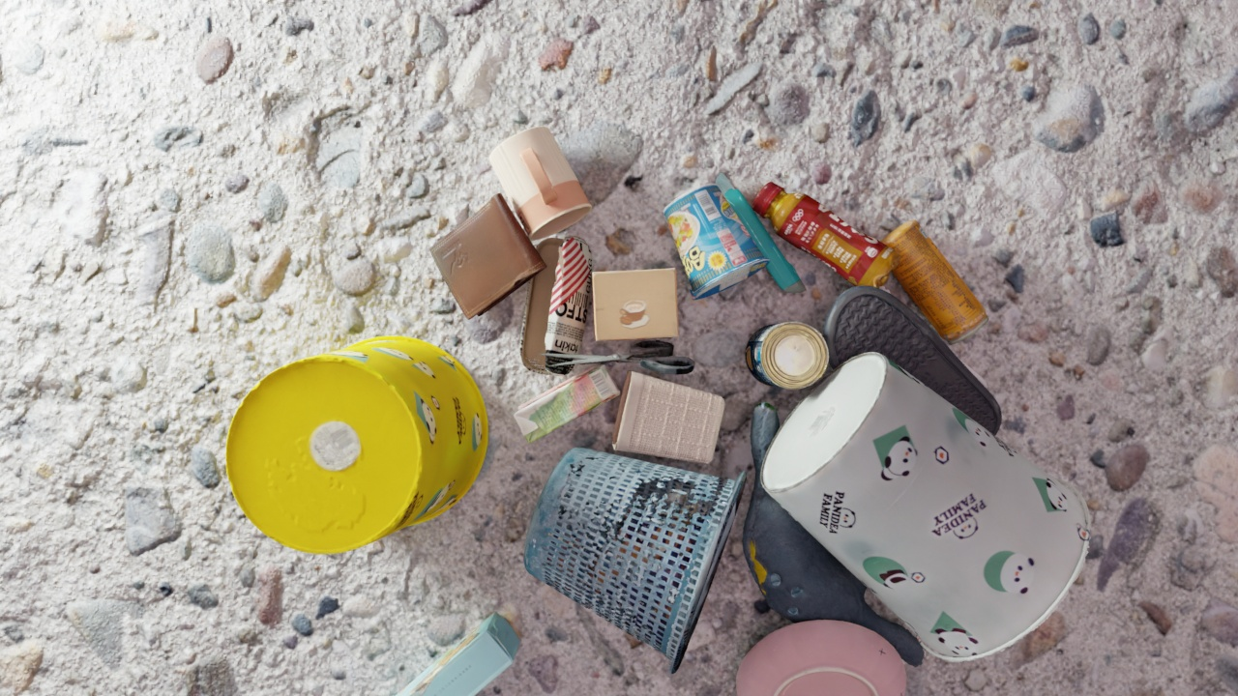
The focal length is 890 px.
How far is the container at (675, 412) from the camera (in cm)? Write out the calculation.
Opposite edges: (618, 409), (719, 433)
Real size parallel to the image plane ~ 11.9 cm
Size in pixels = sqrt((719 - 618)**2 + (433 - 409)**2) = 104 px
Distance from the camera = focal length * real size / size in pixels = 890 * 11.9 / 104 = 101.8 cm
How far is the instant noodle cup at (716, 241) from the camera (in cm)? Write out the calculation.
Opposite edges: (687, 192), (733, 285)
Real size parallel to the image plane ~ 12.0 cm
Size in pixels = sqrt((733 - 687)**2 + (285 - 192)**2) = 104 px
Distance from the camera = focal length * real size / size in pixels = 890 * 12.0 / 104 = 102.7 cm
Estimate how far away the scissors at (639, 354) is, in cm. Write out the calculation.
Opposite edges: (544, 359), (693, 359)
Real size parallel to the image plane ~ 16.7 cm
Size in pixels = 693 - 544 = 149 px
Distance from the camera = focal length * real size / size in pixels = 890 * 16.7 / 149 = 99.8 cm
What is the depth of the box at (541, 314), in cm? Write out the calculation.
Opposite edges: (569, 237), (546, 374)
Real size parallel to the image plane ~ 16.2 cm
Size in pixels = sqrt((569 - 546)**2 + (374 - 237)**2) = 139 px
Distance from the camera = focal length * real size / size in pixels = 890 * 16.2 / 139 = 103.7 cm
